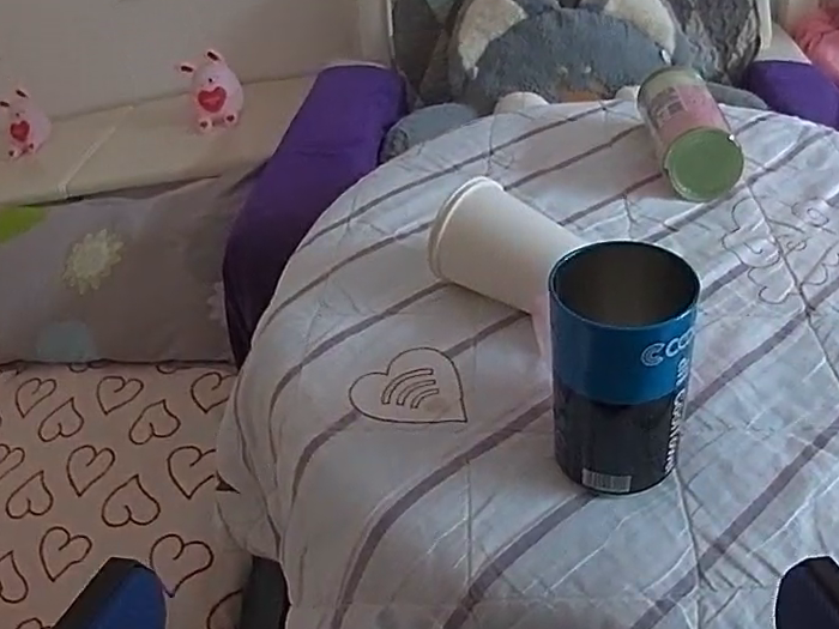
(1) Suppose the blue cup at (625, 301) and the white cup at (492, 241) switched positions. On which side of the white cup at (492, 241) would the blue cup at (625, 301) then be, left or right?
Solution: Left.
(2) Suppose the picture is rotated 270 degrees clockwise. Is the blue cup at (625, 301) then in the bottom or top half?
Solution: Top.
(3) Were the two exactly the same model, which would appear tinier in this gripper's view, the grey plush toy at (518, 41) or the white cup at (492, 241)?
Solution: The grey plush toy.
